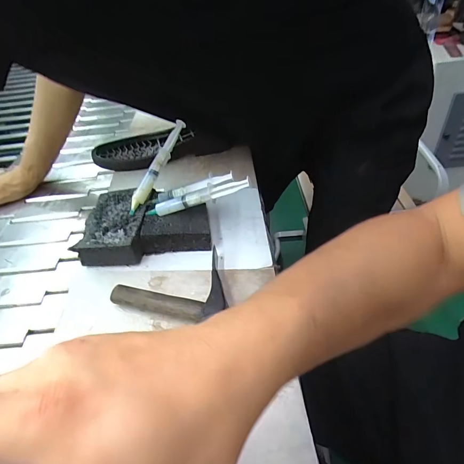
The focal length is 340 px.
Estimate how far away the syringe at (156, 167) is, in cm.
48.4
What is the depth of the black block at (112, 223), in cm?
47.1
